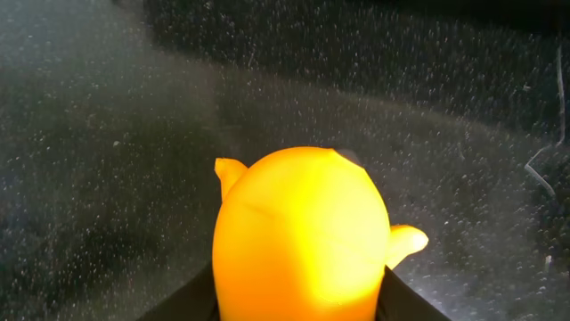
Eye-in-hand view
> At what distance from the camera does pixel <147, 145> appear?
I'd estimate 21.4 centimeters.
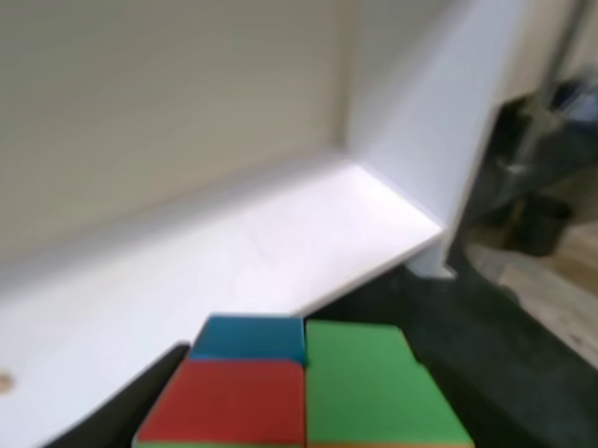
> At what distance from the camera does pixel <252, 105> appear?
I'd estimate 53.5 centimeters.
